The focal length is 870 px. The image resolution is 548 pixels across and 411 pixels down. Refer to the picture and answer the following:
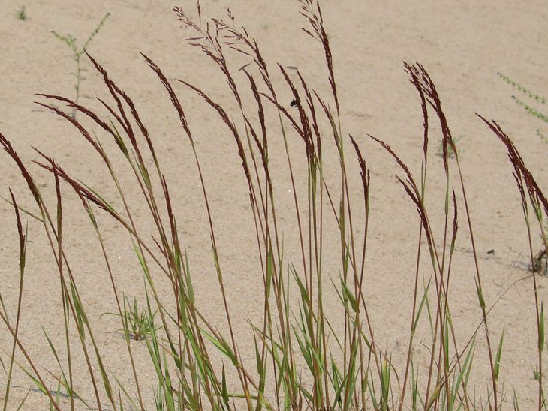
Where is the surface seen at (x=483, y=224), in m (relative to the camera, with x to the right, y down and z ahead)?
(0.94, 0.09, 3.97)

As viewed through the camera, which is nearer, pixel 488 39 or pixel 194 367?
pixel 194 367

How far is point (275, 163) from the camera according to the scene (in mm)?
4174

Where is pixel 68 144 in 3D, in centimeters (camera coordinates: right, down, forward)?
(-92, -27, 385)

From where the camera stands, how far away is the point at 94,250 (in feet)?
10.7

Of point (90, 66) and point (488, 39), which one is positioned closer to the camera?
point (90, 66)

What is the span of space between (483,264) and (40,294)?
1821mm

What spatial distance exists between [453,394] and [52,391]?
1.04m

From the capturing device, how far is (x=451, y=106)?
4825 millimetres

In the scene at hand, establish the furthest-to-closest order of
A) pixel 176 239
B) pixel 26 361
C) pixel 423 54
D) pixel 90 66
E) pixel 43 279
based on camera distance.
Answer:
pixel 423 54 > pixel 90 66 > pixel 43 279 > pixel 26 361 > pixel 176 239

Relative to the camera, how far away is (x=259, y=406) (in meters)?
1.77

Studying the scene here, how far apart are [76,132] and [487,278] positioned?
1908 mm

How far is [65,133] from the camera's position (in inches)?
155

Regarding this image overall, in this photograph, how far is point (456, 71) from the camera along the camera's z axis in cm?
520

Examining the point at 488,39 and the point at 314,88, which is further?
the point at 488,39

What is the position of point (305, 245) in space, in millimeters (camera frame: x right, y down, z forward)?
(133, 169, 3684)

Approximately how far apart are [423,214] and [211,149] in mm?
2597

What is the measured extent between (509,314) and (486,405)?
0.79 meters

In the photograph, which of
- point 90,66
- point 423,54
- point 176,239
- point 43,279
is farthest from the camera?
point 423,54

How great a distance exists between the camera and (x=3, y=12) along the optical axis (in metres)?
4.77

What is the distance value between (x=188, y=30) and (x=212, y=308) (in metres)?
2.50

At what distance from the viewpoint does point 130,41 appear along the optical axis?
477 centimetres

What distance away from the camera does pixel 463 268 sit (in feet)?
12.1
